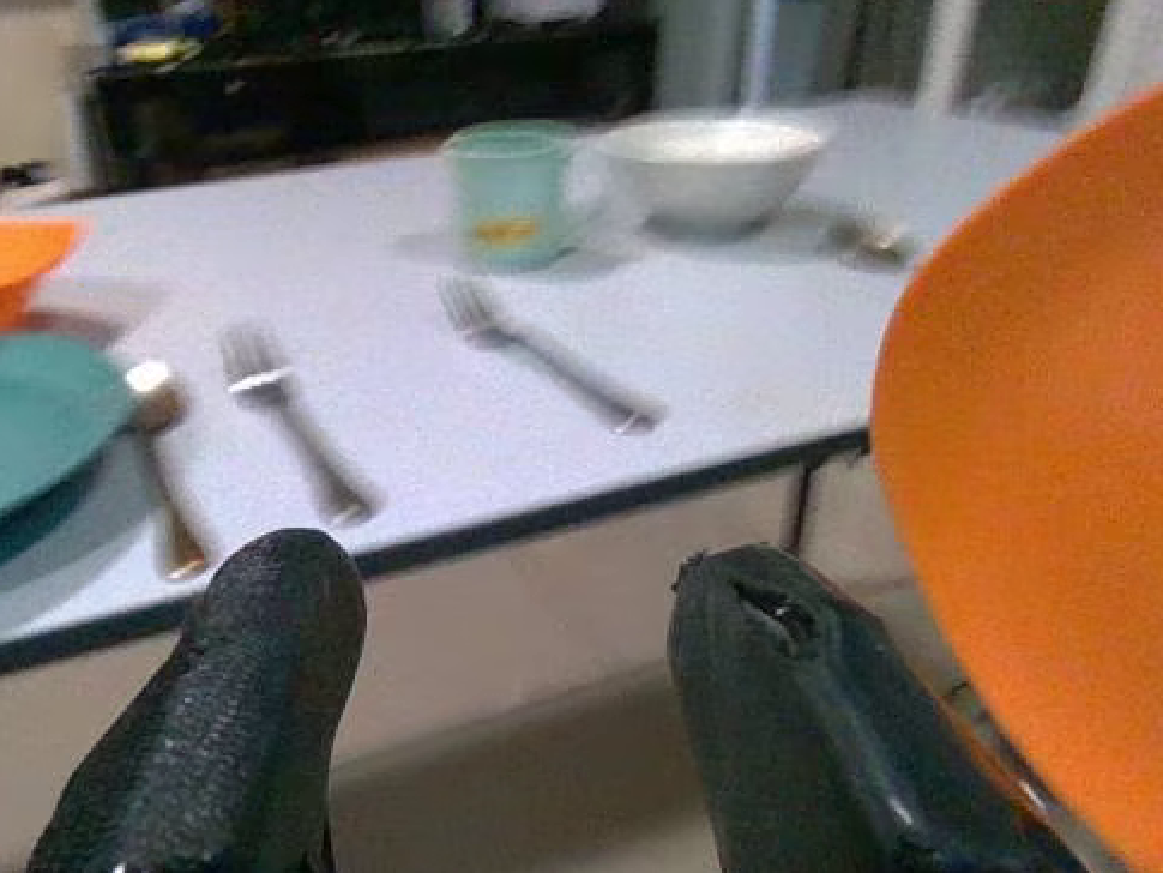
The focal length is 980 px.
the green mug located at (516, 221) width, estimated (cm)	8
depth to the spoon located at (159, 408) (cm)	46
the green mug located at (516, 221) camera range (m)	0.66
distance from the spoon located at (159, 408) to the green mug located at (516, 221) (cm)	31
